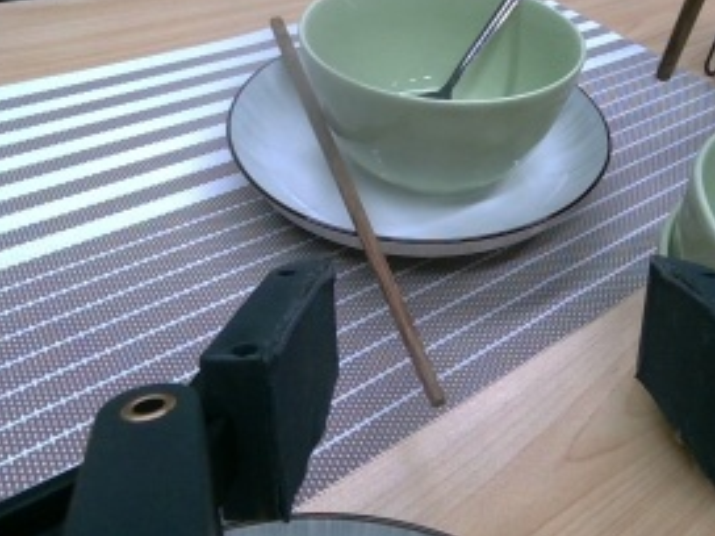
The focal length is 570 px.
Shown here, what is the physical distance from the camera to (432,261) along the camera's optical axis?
0.25m

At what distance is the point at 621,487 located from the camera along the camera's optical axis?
175 mm

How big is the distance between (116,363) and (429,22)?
21.3 centimetres

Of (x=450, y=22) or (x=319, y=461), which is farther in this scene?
(x=450, y=22)

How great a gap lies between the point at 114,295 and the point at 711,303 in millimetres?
218

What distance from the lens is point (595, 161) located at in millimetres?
250

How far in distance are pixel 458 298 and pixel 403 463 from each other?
0.246ft

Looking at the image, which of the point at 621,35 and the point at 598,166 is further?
the point at 621,35

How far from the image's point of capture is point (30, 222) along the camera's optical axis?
10.57 inches

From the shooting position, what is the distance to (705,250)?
13.2 centimetres

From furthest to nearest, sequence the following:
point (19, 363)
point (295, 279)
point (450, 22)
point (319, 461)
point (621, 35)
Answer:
1. point (621, 35)
2. point (450, 22)
3. point (19, 363)
4. point (319, 461)
5. point (295, 279)

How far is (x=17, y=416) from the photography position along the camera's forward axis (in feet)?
0.66

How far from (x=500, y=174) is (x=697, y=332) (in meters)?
0.18

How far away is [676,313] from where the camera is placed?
8.2 centimetres

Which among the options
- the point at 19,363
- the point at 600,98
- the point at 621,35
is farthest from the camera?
the point at 621,35

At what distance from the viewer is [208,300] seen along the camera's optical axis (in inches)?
9.24

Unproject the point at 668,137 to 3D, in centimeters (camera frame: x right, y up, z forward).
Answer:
(18.3, 7.7, 31.3)

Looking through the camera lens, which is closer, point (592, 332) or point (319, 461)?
point (319, 461)

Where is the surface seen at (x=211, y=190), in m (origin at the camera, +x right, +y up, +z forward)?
(-0.068, 0.037, 0.282)

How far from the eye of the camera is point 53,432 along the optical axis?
0.649ft

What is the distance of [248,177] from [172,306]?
0.194 ft

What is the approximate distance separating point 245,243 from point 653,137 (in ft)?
0.78

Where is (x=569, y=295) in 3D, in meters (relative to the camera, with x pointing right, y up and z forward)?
(0.090, -0.012, 0.232)
